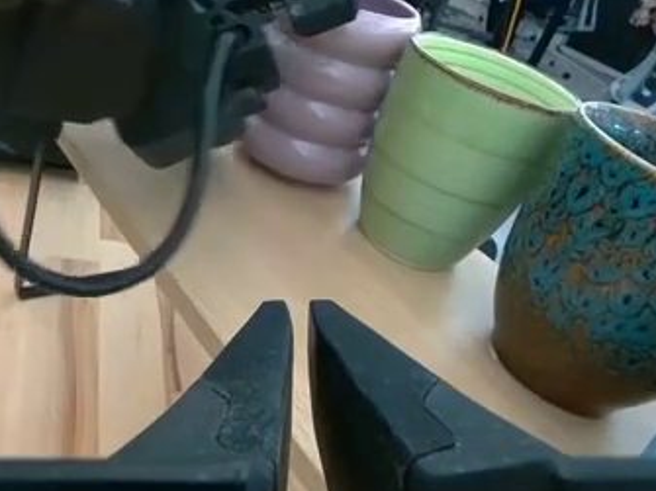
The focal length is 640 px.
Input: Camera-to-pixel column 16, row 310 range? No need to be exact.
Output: approx. 41 centimetres
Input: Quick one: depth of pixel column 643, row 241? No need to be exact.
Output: approx. 23 centimetres
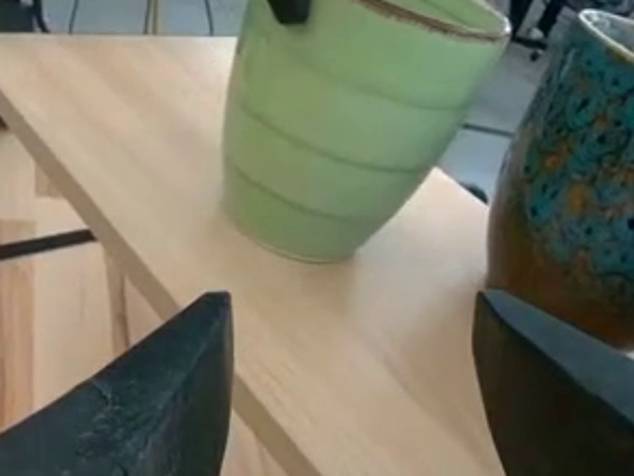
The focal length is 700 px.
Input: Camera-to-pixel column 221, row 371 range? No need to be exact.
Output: approx. 9 centimetres
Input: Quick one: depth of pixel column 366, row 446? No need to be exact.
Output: approx. 21 centimetres
